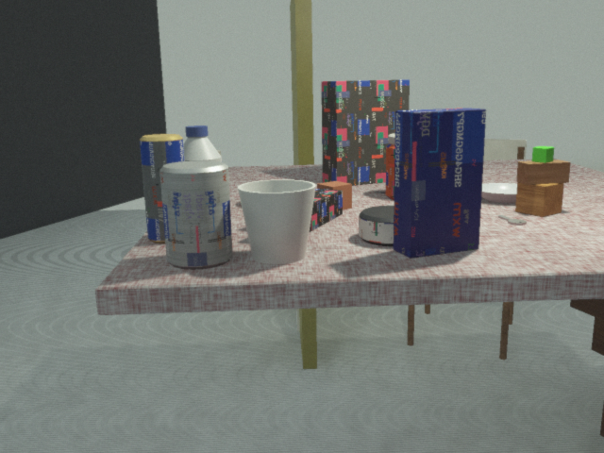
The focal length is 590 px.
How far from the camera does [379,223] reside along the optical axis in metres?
0.709

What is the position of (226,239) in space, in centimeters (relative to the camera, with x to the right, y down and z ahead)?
(-8.4, 1.4, 65.0)

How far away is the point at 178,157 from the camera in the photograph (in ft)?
2.399

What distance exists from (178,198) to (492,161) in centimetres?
100.0

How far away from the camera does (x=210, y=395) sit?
216.7cm

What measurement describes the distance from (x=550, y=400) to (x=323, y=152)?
146.4 cm

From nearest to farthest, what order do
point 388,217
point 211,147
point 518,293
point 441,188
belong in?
1. point 518,293
2. point 441,188
3. point 388,217
4. point 211,147

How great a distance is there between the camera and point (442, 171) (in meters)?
0.654

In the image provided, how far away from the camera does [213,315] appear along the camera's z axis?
2.917 metres

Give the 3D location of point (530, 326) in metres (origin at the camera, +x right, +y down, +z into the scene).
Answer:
(1.052, 0.458, 2.718)

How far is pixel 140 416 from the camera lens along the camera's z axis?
2041 millimetres

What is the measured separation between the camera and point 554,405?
81.03 inches

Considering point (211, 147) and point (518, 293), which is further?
point (211, 147)

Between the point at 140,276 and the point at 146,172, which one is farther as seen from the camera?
the point at 146,172

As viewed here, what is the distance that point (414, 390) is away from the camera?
2.177 m

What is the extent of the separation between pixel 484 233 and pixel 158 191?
419 mm

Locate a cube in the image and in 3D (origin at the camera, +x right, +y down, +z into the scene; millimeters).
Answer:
(539, 199), at (340, -39, 847)

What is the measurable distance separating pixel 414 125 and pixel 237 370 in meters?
1.893

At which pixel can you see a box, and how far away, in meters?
[438, 180], 0.655 meters

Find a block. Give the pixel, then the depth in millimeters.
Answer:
[543,172], 845 millimeters
